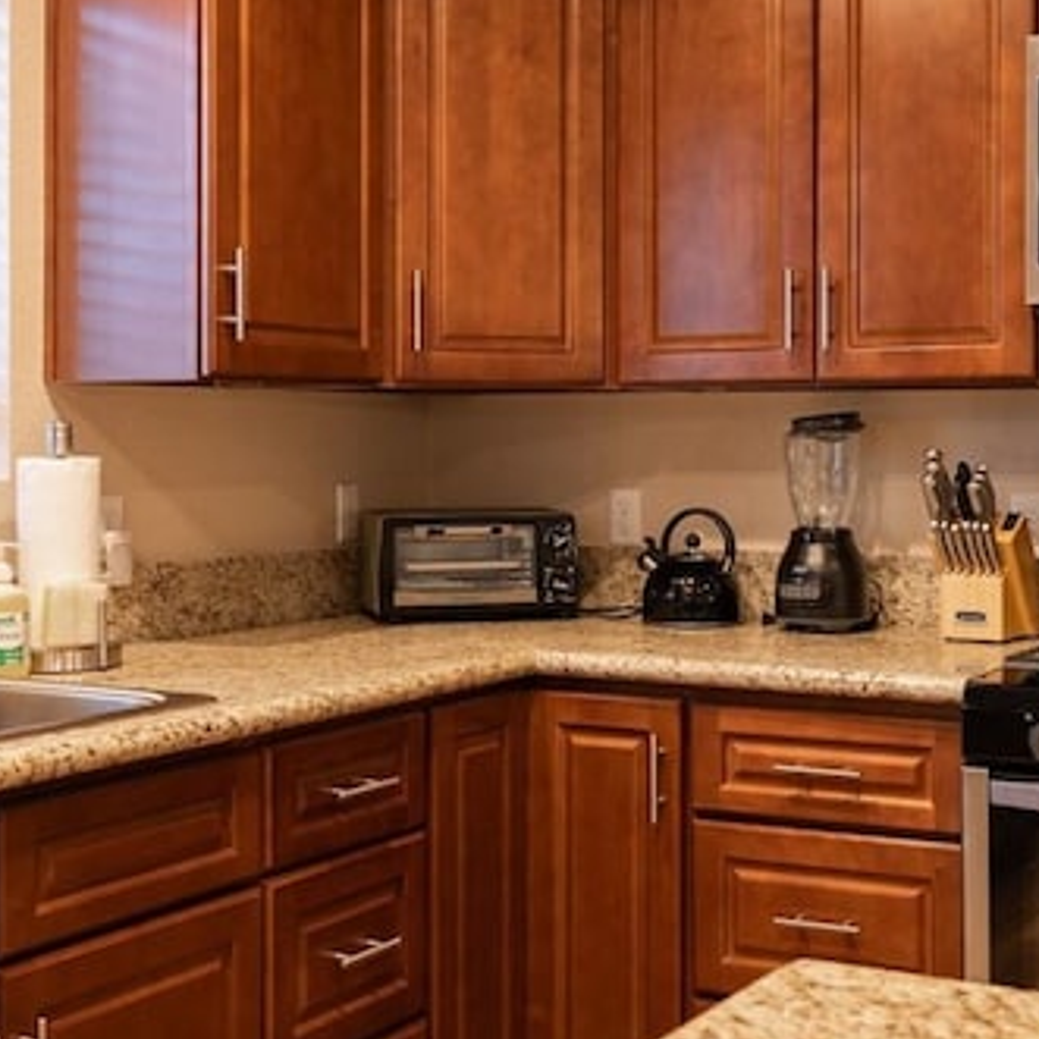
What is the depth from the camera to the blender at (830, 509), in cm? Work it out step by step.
Opposite edges: (824, 412), (824, 633)
Physical size across the line of sight ≈ 38.0 cm
Size in pixels = 633 - 412 = 221 px
Focal length ≈ 1740 px
Distance = focal length · physical size / size in pixels = 1740 · 38.0 / 221 = 299.2 cm
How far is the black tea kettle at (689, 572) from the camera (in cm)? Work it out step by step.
Opposite edges: (694, 506), (694, 624)
Physical size across the line of sight ≈ 21.1 cm
Size in pixels = 624 - 506 = 118 px
Distance = focal length · physical size / size in pixels = 1740 · 21.1 / 118 = 311.1 cm
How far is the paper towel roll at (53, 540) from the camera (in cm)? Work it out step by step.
Opposite edges: (26, 456), (34, 608)
Physical size across the line of sight ≈ 22.2 cm
Size in pixels = √((34 - 26)² + (608 - 456)²) = 152 px
Distance = focal length · physical size / size in pixels = 1740 · 22.2 / 152 = 254.1 cm
